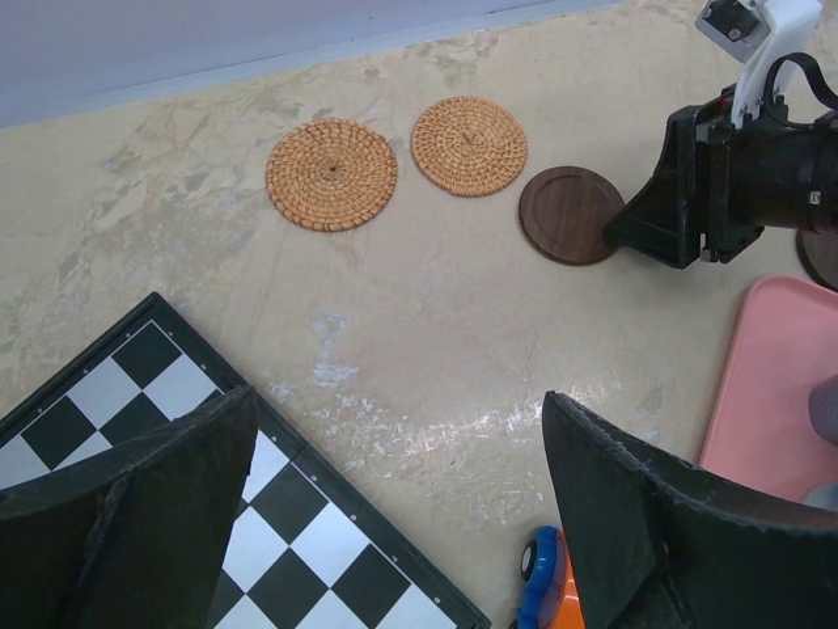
The woven orange-tan round coaster located at (333, 171) is at a depth of 420mm.
Measured at the fingertips, my distance to the dark brown coaster located at (566, 209) is 315mm.
The fingertips would come level with the black-and-white chessboard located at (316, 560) after a forward move of 17mm.
The forward distance from the fingertips along the gripper's axis to the pink tray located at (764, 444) is 92mm.
Relative to the end effector, the black-and-white chessboard falls on the left.
